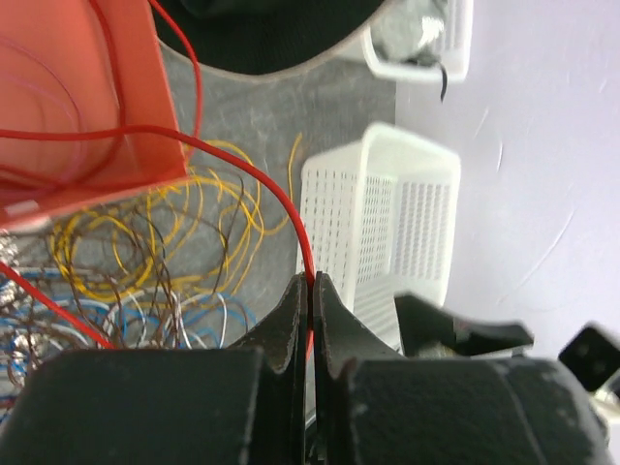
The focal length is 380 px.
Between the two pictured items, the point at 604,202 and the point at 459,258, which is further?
the point at 459,258

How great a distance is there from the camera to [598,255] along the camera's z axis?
22.26 inches

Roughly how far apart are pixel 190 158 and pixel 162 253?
0.278ft

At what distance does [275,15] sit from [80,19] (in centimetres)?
13.4

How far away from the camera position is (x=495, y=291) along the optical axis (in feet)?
2.175

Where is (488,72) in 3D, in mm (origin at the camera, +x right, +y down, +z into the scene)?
(275, -257, 597)

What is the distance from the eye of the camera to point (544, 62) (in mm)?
553

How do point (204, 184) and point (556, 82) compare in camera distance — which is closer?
point (204, 184)

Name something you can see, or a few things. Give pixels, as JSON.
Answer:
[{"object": "red cable", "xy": [244, 165]}]

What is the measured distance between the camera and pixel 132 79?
25.4 centimetres

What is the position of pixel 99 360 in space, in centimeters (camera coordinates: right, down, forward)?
(-1.9, 1.1, 3.3)

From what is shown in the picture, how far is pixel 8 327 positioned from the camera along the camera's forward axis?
0.754 ft

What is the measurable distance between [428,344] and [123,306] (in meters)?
0.234

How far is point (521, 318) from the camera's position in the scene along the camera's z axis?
64.9 cm

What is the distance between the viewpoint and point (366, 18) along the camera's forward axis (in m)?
0.274

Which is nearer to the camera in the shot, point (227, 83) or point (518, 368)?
point (518, 368)

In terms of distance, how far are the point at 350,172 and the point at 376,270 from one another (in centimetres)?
31.7

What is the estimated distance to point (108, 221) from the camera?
27.3 centimetres
